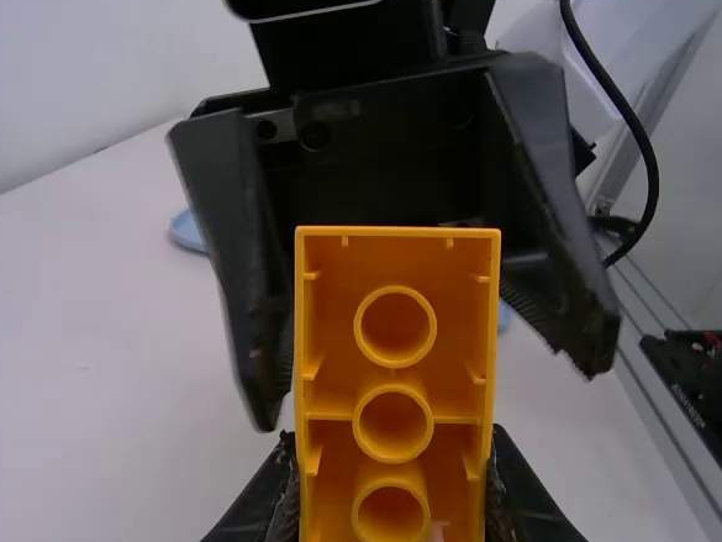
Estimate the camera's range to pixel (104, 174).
597 mm
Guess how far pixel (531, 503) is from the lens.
65 mm
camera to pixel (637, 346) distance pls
498 mm
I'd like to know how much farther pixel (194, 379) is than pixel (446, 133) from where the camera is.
208 mm
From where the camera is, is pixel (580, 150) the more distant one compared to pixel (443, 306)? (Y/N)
Y
